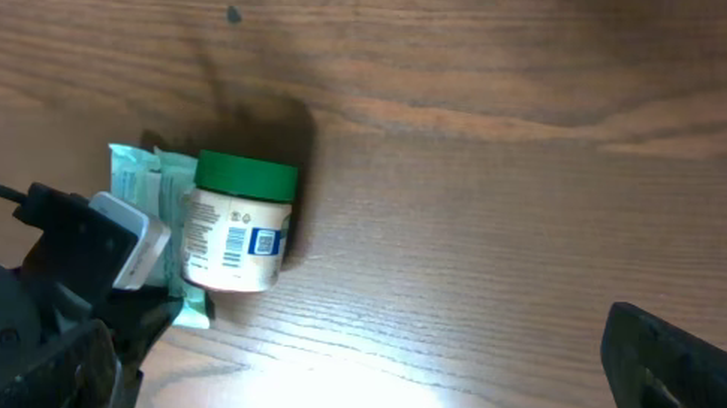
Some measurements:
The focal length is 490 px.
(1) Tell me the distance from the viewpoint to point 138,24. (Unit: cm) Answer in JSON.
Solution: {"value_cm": 37.3}
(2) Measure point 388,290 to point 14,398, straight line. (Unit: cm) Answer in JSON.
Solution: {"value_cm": 27.9}
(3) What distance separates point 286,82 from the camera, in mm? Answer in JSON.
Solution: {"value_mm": 351}
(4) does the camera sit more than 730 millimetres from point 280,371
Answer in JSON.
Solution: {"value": false}
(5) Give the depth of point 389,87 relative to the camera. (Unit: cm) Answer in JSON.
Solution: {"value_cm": 33.7}
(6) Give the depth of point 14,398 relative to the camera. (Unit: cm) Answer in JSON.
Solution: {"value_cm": 6.8}
